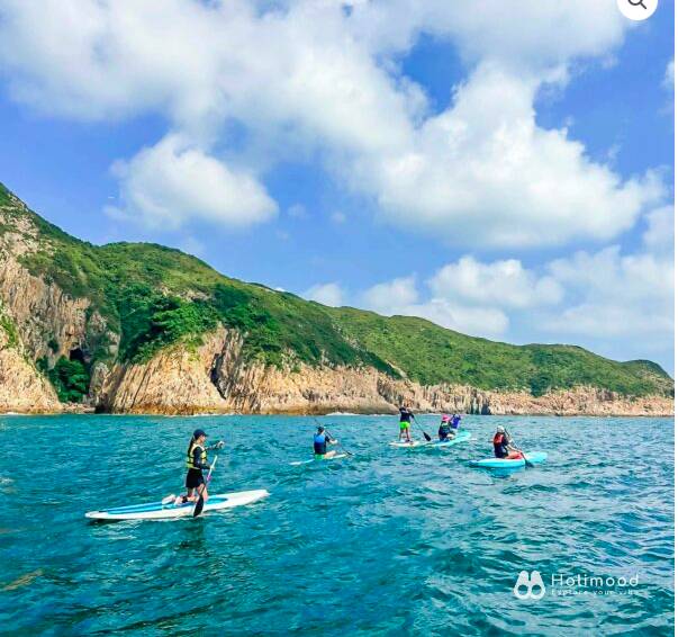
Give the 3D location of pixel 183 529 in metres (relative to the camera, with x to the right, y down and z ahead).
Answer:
(-4.76, 6.47, 15.98)

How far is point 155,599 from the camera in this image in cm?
1025

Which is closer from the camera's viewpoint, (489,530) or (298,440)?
(489,530)

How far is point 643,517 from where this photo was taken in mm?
18219

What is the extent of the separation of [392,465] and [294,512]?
1363 cm

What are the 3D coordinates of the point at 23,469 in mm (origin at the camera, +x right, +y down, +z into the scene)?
(-16124, 7718, 26578)

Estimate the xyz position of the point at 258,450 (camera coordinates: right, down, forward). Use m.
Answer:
(-6.09, 9.94, 39.19)

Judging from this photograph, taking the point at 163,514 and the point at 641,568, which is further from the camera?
the point at 163,514

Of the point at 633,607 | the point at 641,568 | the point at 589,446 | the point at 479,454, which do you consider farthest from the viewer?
the point at 589,446

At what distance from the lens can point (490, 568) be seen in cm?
1245

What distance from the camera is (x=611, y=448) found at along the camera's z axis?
47344 millimetres

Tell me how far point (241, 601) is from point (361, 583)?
2673 millimetres

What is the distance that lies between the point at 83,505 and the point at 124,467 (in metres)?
10.7

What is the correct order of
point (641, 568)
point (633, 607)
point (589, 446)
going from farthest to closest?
point (589, 446), point (641, 568), point (633, 607)

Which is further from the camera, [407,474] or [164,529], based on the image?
[407,474]

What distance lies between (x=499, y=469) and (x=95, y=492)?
67.6 feet

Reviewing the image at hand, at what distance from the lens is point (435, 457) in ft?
116

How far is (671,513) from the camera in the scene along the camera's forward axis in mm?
18938

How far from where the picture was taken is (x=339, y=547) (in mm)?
13961

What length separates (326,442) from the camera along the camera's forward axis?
111ft

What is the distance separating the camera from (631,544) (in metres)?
14.6

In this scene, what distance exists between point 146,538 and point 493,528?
10315 millimetres

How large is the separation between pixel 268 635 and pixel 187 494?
10.2 m
